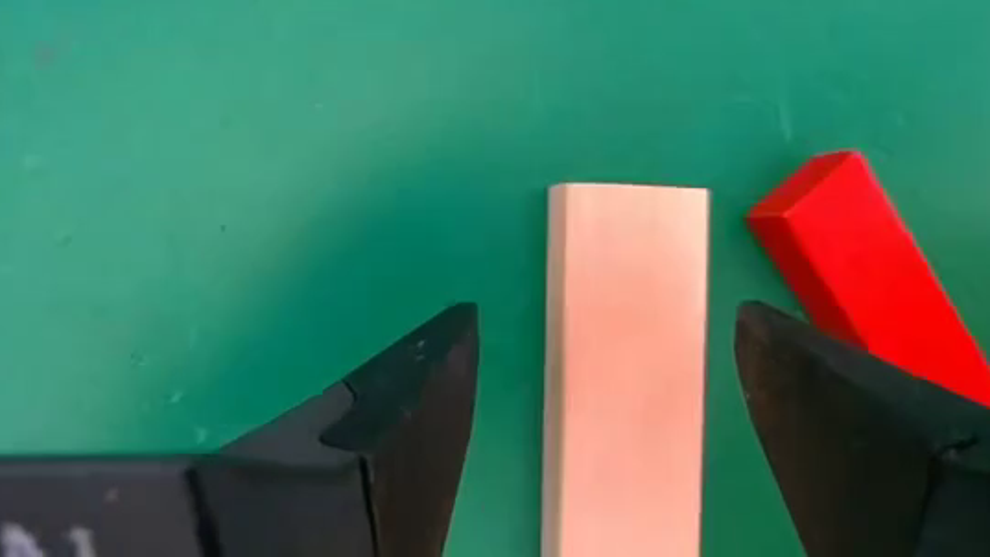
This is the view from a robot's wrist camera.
How far left or right, up or down, and forward or back must the fingertips move to reach the red bar seen at (x=869, y=270)?
Answer: 59 millimeters to the right, 4 millimeters up, 21 millimeters forward
In the wrist camera's image, what's the vertical gap between the tan bar seen at (x=627, y=353) and the gripper's pointing direction?
Answer: 5 millimeters down
how far is the tan bar seen at (x=627, y=353) off the gripper centerline, left or right?
Answer: 5 millimeters to the right
